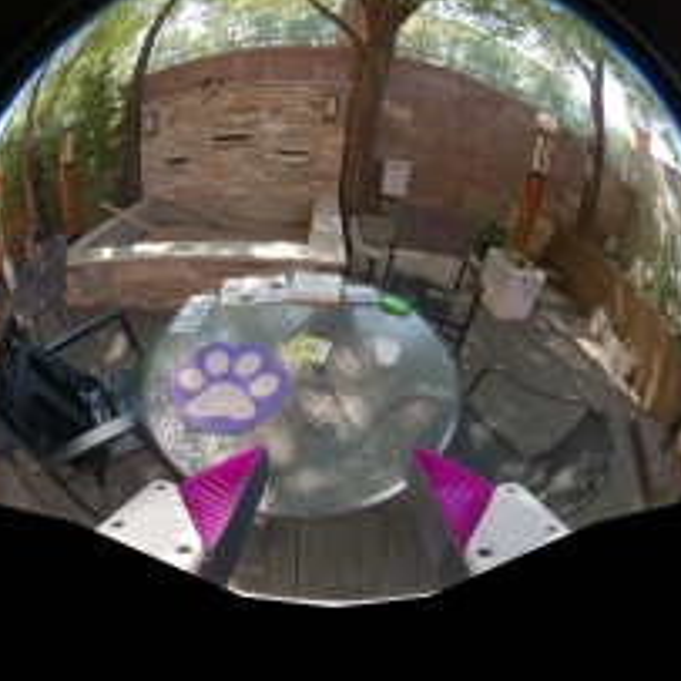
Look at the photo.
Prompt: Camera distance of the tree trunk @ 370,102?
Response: 7.6 feet

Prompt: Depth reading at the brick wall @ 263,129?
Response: 8.4 feet

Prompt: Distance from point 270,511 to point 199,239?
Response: 10.2 feet

